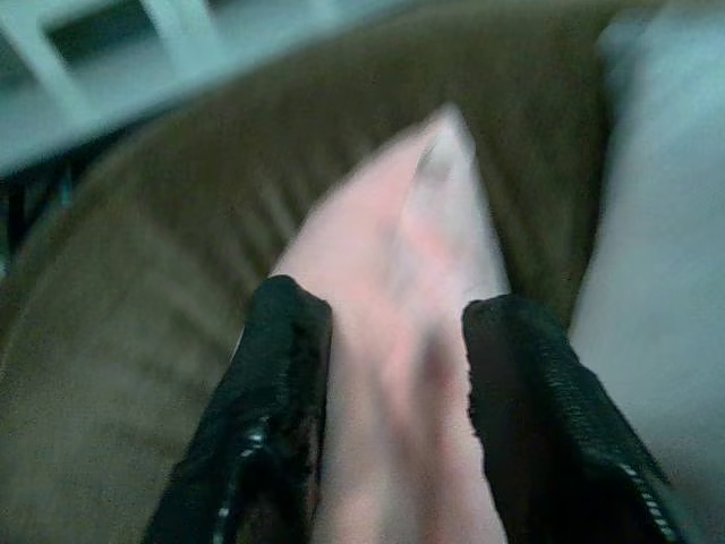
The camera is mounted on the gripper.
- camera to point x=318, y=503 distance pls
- 7.5 cm.
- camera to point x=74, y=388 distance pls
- 34.0 cm.
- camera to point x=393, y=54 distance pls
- 40.9 cm.
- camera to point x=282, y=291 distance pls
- 8.7 cm.
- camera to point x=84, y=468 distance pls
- 32.9 cm.
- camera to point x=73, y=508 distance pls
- 31.7 cm.
